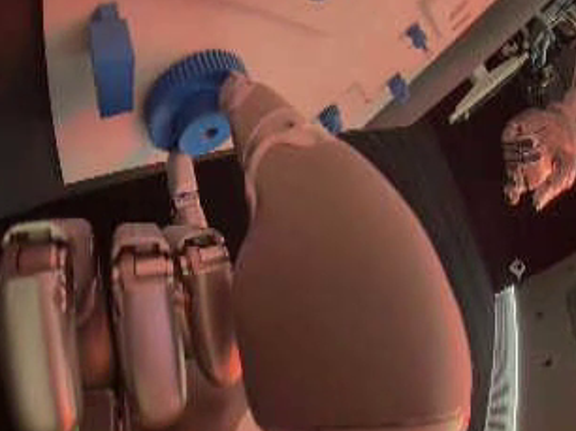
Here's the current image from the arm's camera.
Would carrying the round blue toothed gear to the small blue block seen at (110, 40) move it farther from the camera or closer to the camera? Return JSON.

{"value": "closer"}

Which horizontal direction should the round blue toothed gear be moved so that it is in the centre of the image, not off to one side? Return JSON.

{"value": "right"}

